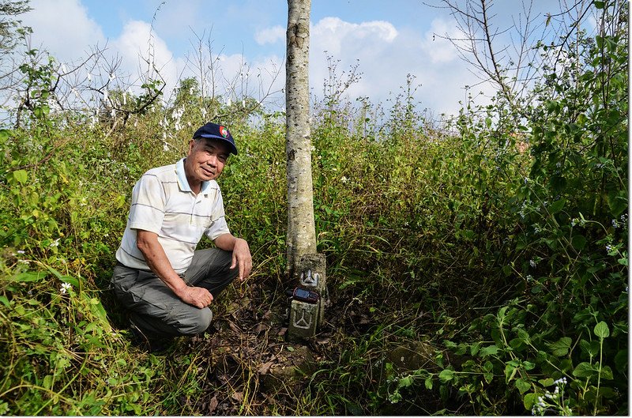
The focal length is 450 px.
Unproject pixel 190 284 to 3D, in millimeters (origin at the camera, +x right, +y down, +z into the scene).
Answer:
(-912, 552, 3291)

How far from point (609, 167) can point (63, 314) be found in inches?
120

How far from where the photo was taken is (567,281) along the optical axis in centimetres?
243

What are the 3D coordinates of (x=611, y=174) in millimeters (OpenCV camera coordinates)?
(1497, -176, 2287)

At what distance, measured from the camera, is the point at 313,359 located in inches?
121

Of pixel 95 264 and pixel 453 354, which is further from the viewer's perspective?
pixel 95 264

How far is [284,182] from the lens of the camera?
4.16 meters

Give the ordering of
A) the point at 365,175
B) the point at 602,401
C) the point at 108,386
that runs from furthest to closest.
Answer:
the point at 365,175
the point at 108,386
the point at 602,401

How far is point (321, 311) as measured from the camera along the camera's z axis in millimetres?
3270

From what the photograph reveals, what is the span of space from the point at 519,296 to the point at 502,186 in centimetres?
82

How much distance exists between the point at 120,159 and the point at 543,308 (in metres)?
5.21

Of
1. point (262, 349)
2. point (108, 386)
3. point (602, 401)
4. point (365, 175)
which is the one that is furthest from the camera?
point (365, 175)

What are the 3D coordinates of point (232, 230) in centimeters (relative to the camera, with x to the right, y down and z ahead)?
(-72, 19, 392)

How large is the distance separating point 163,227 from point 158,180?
1.03ft

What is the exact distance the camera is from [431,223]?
11.3ft

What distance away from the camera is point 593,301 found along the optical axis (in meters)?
2.14

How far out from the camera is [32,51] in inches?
135

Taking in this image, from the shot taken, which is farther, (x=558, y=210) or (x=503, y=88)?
(x=503, y=88)

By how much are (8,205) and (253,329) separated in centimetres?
187

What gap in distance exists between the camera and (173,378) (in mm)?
3014

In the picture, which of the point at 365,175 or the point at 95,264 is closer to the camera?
the point at 95,264

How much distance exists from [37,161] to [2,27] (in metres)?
7.54

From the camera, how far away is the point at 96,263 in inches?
133
